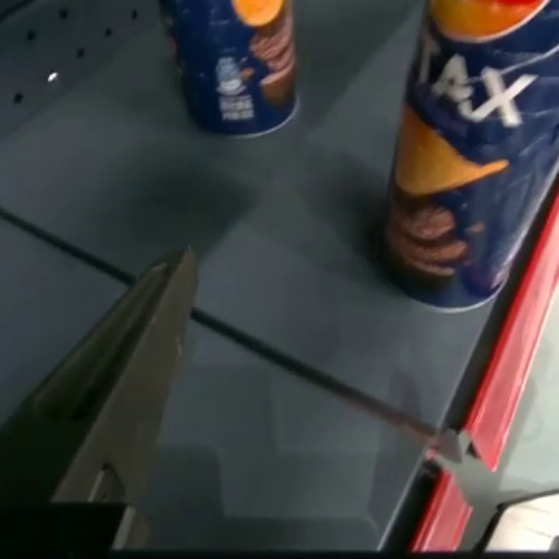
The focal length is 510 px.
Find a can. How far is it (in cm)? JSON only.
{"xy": [230, 33], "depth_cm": 24.4}
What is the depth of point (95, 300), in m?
0.23
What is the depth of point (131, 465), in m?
0.08
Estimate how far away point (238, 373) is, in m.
0.22
